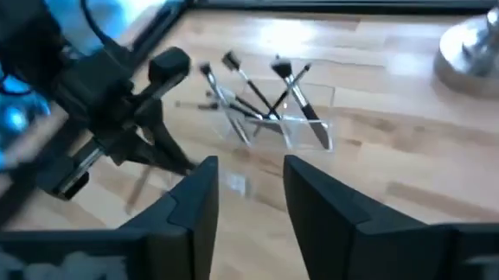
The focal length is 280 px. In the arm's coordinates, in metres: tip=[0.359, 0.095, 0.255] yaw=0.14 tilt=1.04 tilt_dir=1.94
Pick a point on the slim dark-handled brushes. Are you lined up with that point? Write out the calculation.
Slim dark-handled brushes: pixel (264, 100)
Spot straight below the gripper: (326, 272)
Offset right in the picture ≈ -0.050 m
Offset up in the picture ≈ 0.256 m
Picture right, in the arm's axes = (cos(yaw), sin(yaw)) = (cos(0.14), sin(0.14)) = (0.990, 0.140)
Picture up, in the arm's axes = (-sin(yaw), cos(yaw)) = (-0.140, 0.990)
Move = offset right × picture right + offset up × picture up = -0.050 × (0.990, 0.140) + 0.256 × (-0.140, 0.990) = (-0.085, 0.246) m
New position = tip + move = (0.359, 0.095) + (-0.085, 0.246) = (0.274, 0.341) m
Length of the move = √((-0.085)² + 0.246²) = 0.260 m
Lined up (within 0.02 m)? 0.260 ≥ 0.02, so no
